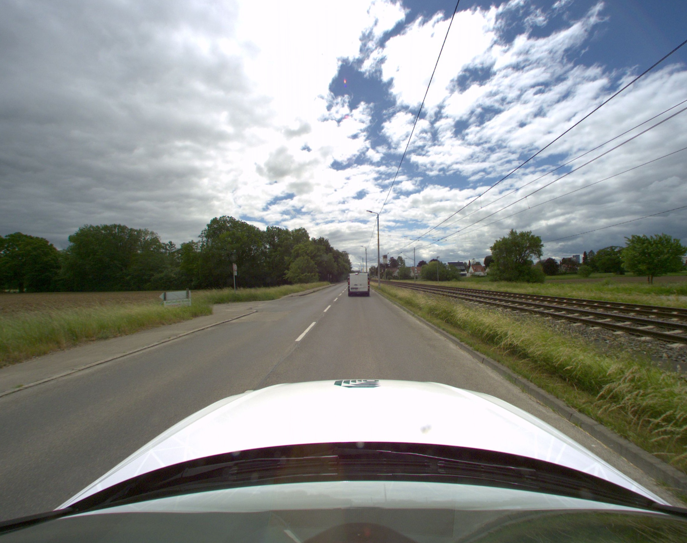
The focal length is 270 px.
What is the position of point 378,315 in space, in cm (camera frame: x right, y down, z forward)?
(144, 179, 1113)

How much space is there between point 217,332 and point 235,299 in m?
13.5

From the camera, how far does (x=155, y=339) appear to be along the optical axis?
7.65 m

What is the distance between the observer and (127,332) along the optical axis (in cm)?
856

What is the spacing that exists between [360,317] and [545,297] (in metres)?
13.6

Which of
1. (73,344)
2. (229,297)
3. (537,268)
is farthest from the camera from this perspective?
(537,268)

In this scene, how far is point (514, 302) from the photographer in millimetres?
14684

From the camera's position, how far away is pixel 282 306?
654 inches

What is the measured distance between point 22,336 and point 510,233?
50158 mm

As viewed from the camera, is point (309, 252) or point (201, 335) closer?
point (201, 335)

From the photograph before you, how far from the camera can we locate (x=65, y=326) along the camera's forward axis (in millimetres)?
7256

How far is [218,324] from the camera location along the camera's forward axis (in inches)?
406

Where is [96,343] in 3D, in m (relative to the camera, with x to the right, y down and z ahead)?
(-6.47, 1.87, 7.41)

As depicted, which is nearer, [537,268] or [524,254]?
[537,268]

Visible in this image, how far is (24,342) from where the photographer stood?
6266mm

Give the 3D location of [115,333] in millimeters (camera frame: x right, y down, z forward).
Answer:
(-6621, 1795, 8196)

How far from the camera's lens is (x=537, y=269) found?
4042cm

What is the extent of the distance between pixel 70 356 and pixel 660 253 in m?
34.9

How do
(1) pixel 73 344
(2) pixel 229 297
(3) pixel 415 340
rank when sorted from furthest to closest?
1. (2) pixel 229 297
2. (1) pixel 73 344
3. (3) pixel 415 340

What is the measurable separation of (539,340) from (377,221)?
94.8 ft

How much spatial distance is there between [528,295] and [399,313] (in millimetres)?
12623

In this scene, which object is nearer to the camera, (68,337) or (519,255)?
(68,337)

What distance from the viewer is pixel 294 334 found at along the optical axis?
752 centimetres
